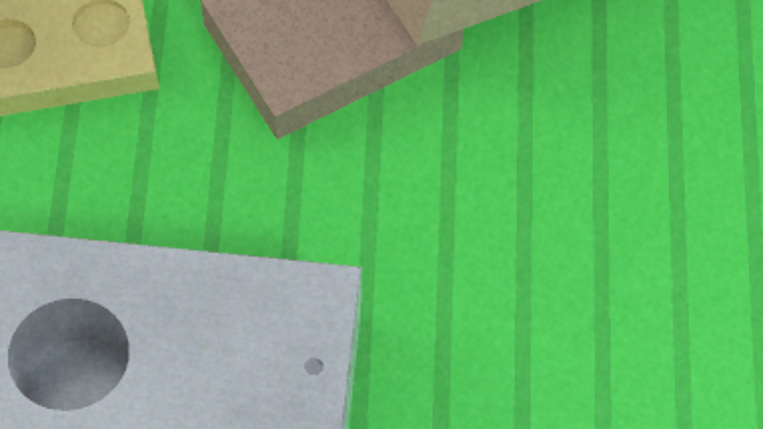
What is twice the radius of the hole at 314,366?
0.6 cm
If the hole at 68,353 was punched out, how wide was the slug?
3.5 cm
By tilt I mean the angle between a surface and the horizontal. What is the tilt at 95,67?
0°
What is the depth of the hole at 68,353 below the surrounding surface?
3.1 cm
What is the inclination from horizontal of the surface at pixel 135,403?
0°
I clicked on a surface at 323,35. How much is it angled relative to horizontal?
0°
